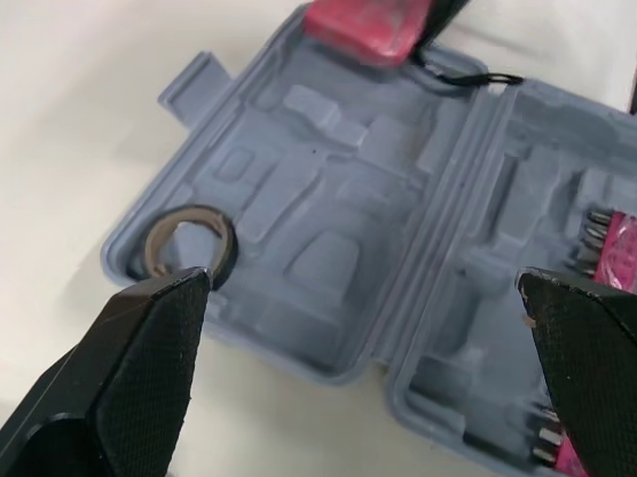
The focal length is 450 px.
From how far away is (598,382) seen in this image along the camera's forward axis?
2.81 inches

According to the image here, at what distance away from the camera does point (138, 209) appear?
0.20 metres

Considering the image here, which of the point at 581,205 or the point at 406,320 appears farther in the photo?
the point at 581,205

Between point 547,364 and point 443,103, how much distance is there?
18.2 cm

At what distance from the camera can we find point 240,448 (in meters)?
0.17

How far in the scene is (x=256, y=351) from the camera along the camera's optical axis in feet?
0.58

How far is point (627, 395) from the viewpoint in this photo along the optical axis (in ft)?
0.21

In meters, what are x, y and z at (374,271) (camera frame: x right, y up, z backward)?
(0.025, -0.015, -0.203)

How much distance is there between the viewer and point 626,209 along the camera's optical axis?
21.2cm

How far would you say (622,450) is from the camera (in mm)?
65

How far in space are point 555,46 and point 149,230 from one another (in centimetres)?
27.6

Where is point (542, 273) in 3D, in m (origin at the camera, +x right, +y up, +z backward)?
(0.048, -0.008, -0.095)

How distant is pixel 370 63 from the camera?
24.1cm

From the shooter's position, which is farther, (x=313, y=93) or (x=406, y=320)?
(x=313, y=93)

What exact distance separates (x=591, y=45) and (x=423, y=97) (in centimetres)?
13.6

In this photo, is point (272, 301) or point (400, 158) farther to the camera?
point (400, 158)

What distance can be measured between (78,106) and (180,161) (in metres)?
0.09

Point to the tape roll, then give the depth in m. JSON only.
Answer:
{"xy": [191, 238], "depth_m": 0.206}
